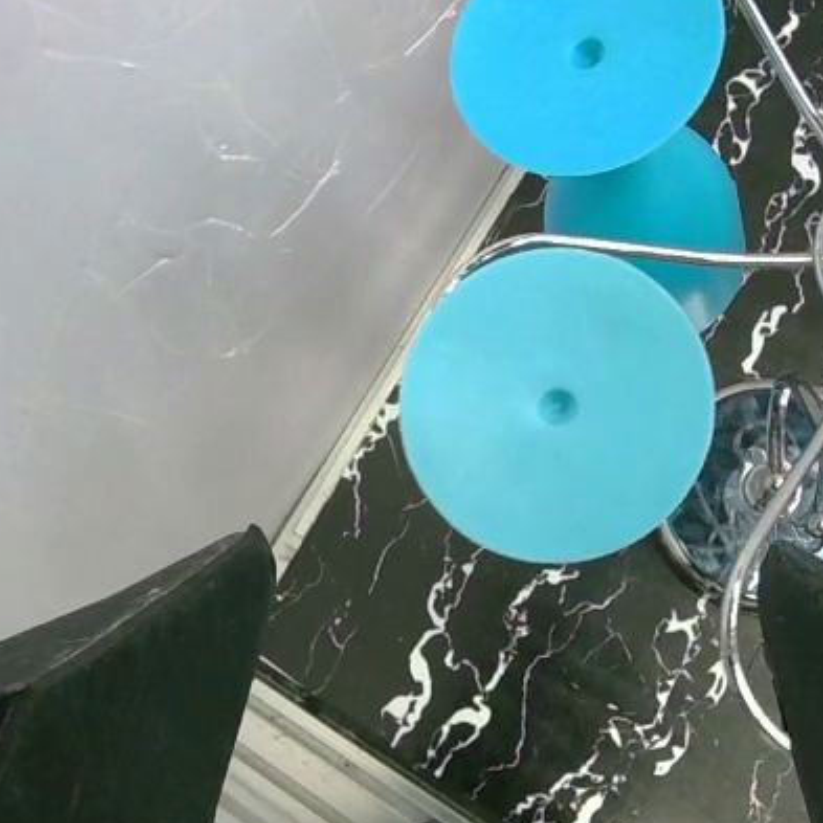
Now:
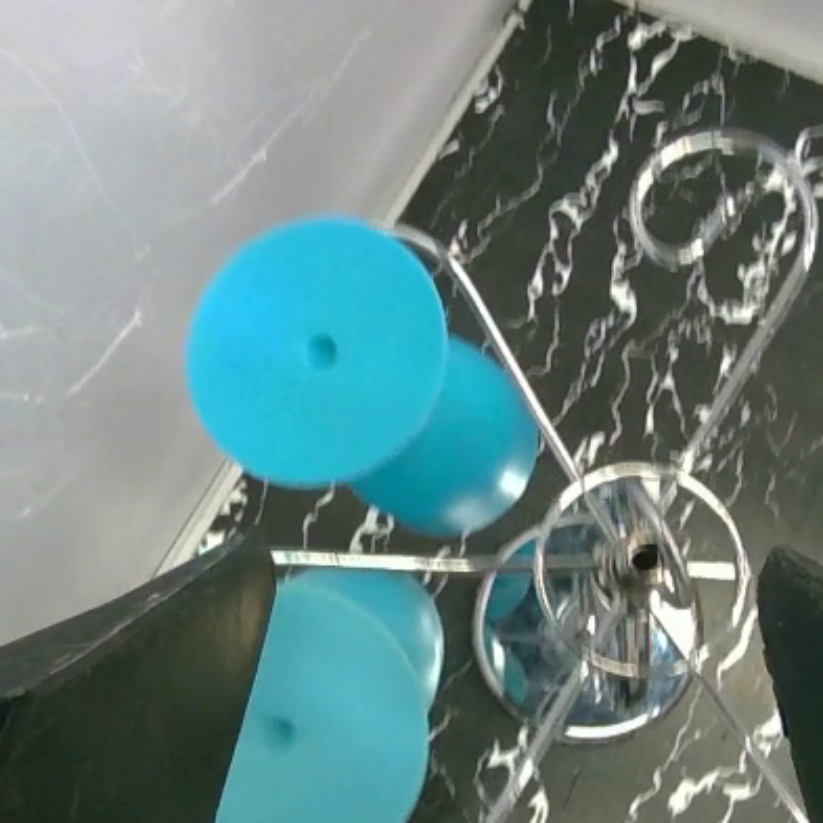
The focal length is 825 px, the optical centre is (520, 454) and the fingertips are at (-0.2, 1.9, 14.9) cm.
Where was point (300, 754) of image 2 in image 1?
[576, 429]
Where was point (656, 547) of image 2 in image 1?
out of view
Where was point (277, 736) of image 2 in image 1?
[552, 407]
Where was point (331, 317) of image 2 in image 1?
[601, 22]
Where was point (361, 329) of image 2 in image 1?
[632, 32]
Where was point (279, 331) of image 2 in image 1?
[547, 37]
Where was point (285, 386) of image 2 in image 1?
[548, 85]
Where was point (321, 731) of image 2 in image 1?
[599, 407]
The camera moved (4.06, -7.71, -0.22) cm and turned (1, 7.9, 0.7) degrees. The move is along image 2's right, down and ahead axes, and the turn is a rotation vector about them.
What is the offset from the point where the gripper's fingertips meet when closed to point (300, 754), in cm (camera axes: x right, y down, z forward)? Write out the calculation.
Same point in image 1: (576, 429)
Lens distortion: small
With the camera's turn undone = (576, 429) rotated by (-1, -7.9, -0.7) degrees = (462, 443)
Disparity in y = 443 − 754 = -311 px
Pixels from centre = 443 − 454 = -11 px
Depth = (focal length × move down − pixels from centre × move ahead) / disparity = (825 × (-7.71) − (-11) × (-0.22)) / (-311) = (-6360.75 − 2.42) / (-311) = -6363.17 / (-311) = 20.5 cm
Right of the camera = (x − centre x) × depth / focal length = (300 − 520) × 20.5 / 825 = -5.5 cm
Down from the camera = (y − centre y) × depth / focal length = (754 − 454) × 20.5 / 825 = 7.5 cm
From the fingertips = (right, down, depth) − fingertips = (-5.5, 7.5, 20.5) − (-0.2, 1.9, 14.9) = (-5.3, 5.6, 5.6) cm
Between the fingers? no
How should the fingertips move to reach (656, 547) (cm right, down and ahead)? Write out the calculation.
Same point in image 1: out of view, so can't triangulate
Depth ≈ 20.3 cm
Right of the camera = (x − centre x) × depth / focal length = (656 − 520) × 20.3 / 825 = 3.3 cm
Down from the camera = (y − centre y) × depth / focal length = (547 − 454) × 20.3 / 825 = 2.3 cm
From the fingertips = (right, down, depth) − fingertips = (3.3, 2.3, 20.3) − (-0.2, 1.9, 14.9) = (3.5, 0.4, 5.4) cm
Between the fingers? no
